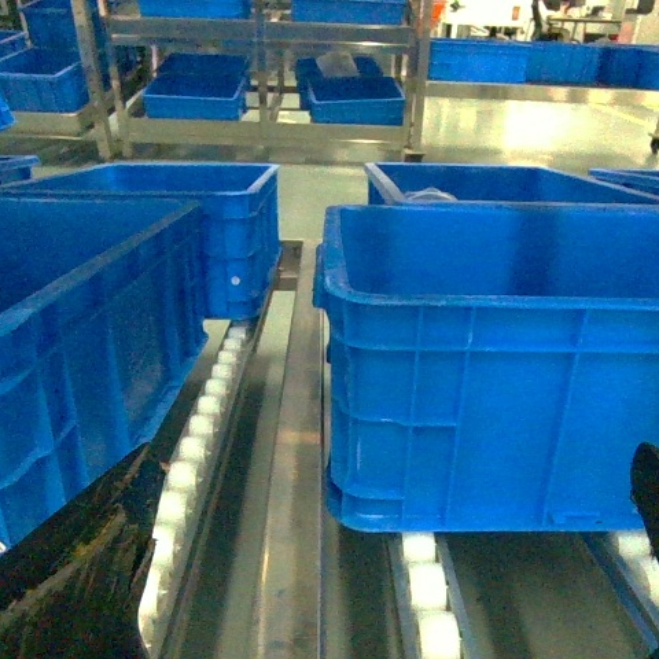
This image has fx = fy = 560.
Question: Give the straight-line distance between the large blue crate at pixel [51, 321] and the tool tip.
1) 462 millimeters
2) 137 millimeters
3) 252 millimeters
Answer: 3)

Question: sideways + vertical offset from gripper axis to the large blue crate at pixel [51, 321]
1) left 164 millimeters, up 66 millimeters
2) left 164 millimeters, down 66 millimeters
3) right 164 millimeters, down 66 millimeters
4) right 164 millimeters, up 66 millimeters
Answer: 2)

